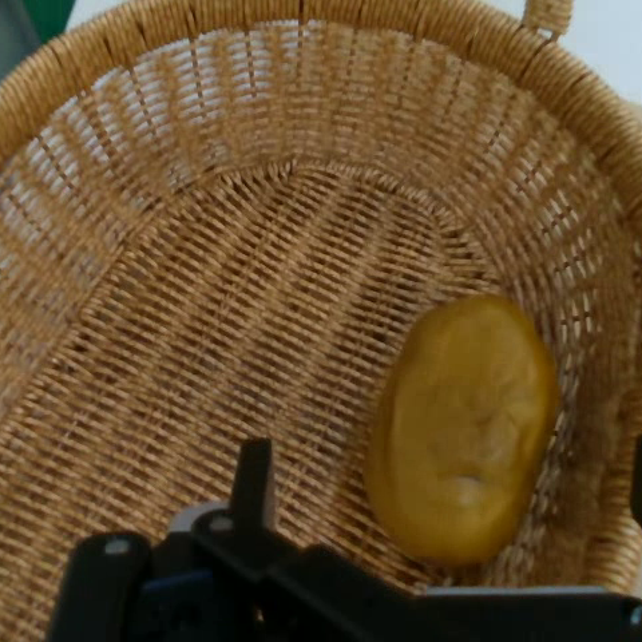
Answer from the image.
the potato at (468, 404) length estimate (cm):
9.0
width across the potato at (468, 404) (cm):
5.2
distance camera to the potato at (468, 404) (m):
0.251
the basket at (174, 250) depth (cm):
35.1
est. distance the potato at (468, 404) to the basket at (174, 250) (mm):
157
